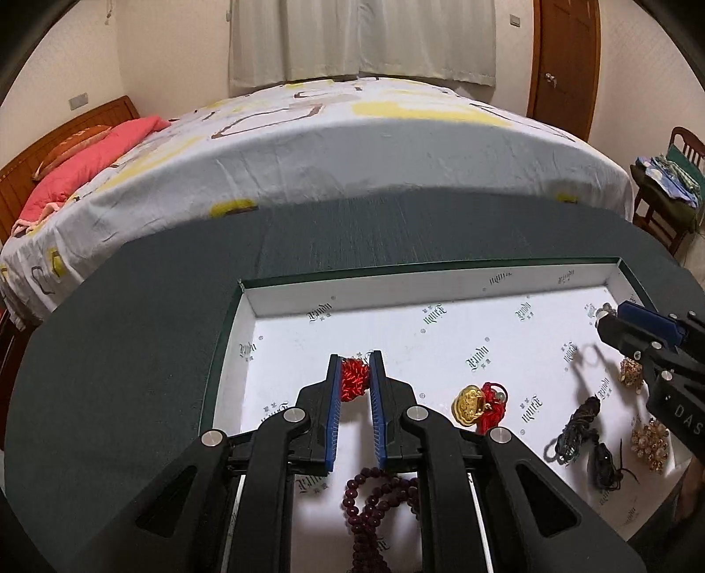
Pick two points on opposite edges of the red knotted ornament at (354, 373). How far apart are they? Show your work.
Actual size ≈ 1.9 cm
Opposite edges: (354, 399), (355, 358)
Apparent size = √((355 − 354)² + (399 − 358)²) = 41 px
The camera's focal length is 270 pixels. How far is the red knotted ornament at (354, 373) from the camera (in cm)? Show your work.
Depth = focal length × actual size ÷ apparent size = 270 × 1.9 ÷ 41 = 12.5 cm
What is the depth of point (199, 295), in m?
0.219
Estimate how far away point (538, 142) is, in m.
0.306
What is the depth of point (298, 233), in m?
0.286
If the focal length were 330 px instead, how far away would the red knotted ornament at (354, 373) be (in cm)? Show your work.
Depth = focal length × actual size ÷ apparent size = 330 × 1.9 ÷ 41 = 15.3 cm
